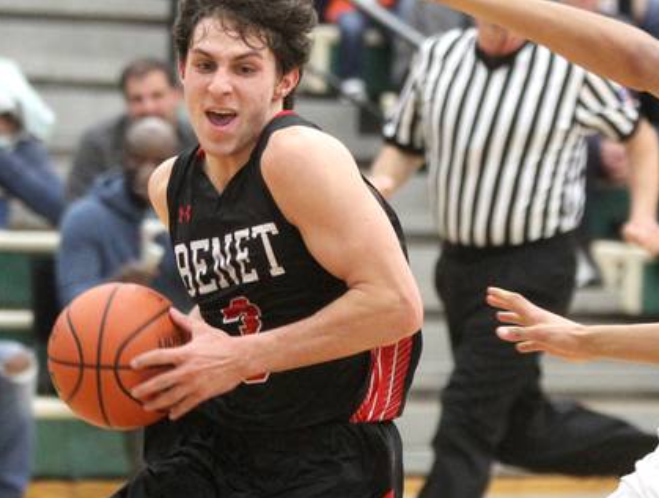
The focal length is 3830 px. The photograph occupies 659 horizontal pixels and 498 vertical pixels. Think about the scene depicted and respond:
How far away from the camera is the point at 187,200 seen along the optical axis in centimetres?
703

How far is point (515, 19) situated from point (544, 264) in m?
5.65

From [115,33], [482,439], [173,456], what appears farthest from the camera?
[115,33]

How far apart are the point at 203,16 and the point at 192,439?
0.80m

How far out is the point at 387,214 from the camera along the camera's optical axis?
698 cm

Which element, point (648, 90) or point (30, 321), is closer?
point (648, 90)

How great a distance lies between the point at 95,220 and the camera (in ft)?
48.4

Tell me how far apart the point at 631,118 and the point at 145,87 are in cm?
405

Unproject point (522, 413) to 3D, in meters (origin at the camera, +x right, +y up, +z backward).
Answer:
(0.60, -0.51, -11.83)

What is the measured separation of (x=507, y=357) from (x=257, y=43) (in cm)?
445

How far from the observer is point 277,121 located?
22.7 feet

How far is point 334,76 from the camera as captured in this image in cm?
1863

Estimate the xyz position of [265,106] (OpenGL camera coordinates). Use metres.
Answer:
(-0.12, 0.26, -6.89)

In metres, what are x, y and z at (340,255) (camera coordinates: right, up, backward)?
(0.02, -0.01, -6.75)

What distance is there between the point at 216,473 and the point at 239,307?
1.02ft

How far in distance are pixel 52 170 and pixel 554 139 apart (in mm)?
4896

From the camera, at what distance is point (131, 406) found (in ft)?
22.8

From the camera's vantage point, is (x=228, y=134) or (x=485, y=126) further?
(x=485, y=126)

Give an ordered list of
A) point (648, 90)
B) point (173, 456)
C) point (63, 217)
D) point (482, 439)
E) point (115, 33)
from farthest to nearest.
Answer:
point (115, 33), point (63, 217), point (482, 439), point (173, 456), point (648, 90)

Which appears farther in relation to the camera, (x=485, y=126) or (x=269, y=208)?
(x=485, y=126)

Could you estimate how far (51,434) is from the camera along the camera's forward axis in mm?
14878

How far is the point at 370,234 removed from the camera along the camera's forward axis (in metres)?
6.75

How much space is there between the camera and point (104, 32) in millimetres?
18589
